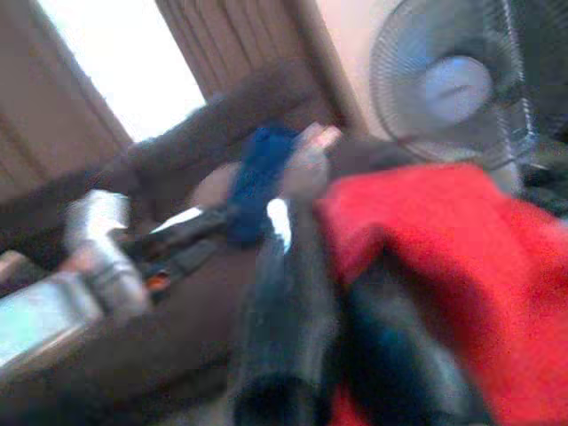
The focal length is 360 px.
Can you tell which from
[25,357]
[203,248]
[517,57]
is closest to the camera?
[25,357]

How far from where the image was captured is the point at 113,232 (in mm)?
311

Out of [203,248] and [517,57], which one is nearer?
[203,248]

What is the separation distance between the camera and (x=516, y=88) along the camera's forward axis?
630mm

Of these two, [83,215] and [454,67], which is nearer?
[83,215]

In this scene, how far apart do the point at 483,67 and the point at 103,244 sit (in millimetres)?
671

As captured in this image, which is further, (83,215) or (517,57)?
(517,57)

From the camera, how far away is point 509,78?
2.067 ft

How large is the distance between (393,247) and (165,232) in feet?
0.97

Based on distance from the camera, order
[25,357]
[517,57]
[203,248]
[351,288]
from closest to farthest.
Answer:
[351,288] < [25,357] < [203,248] < [517,57]

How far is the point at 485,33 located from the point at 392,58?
0.513ft

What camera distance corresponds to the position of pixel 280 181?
92.0 cm

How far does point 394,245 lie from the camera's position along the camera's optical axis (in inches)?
2.58

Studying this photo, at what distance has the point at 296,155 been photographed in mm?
975

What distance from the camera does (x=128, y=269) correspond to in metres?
0.30

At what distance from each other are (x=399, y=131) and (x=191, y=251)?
55.1 cm

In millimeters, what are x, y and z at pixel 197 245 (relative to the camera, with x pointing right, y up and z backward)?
(-83, -39, -343)

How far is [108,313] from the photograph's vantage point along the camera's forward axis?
0.970 feet

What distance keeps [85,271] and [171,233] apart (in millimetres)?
76

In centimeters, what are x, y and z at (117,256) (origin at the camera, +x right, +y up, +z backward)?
(-14.0, -4.5, -30.1)

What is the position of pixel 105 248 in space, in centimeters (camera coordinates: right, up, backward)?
(-14.9, -3.8, -29.7)

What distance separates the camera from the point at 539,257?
0.08 meters
